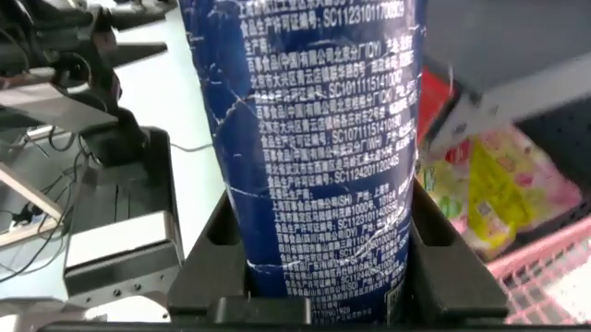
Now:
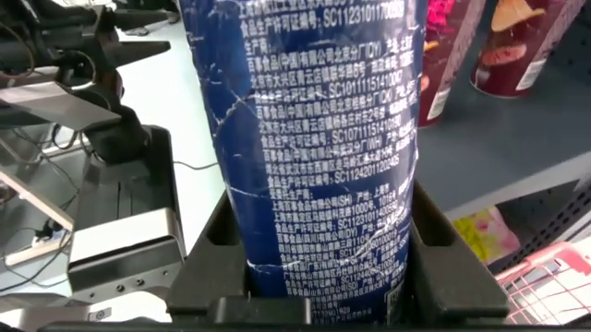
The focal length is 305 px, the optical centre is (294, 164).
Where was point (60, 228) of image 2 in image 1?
[40, 212]
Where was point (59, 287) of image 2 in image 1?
[39, 274]
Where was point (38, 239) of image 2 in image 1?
[16, 223]
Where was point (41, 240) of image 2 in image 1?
[18, 224]
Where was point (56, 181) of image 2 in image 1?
[40, 164]
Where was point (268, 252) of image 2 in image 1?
on the gripper
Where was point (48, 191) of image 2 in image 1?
[30, 174]
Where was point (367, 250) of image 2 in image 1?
on the gripper
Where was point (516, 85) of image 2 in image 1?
out of view
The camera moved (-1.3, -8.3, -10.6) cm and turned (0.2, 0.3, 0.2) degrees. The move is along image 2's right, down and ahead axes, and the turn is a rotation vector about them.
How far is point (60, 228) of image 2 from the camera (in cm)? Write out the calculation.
Same point in image 1: (40, 212)
Lens distortion: small
Without the rotation = (40, 212) rotated by (-0.2, -0.3, -0.2) degrees = (37, 214)
Disparity in x = 37 - 60 = -23 px
Pixels from centre = 37 - 294 = -257 px
Depth = (focal length * move right - pixels from centre * move ahead) / disparity = (305 * (-1.3) - (-257) * (-10.6)) / (-23) = (-396.5 - 2724.2) / (-23) = -3120.7 / (-23) = 135.7 cm
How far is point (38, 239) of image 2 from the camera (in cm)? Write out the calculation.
Same point in image 1: (16, 223)
Lens distortion: small
Without the rotation = (16, 223) rotated by (-0.2, -0.3, -0.2) degrees = (13, 225)
Disparity in x = 13 - 38 = -25 px
Pixels from centre = 13 - 294 = -281 px
Depth = (focal length * move right - pixels from centre * move ahead) / disparity = (305 * (-1.3) - (-281) * (-10.6)) / (-25) = (-396.5 - 2978.6) / (-25) = -3375.1 / (-25) = 135.0 cm
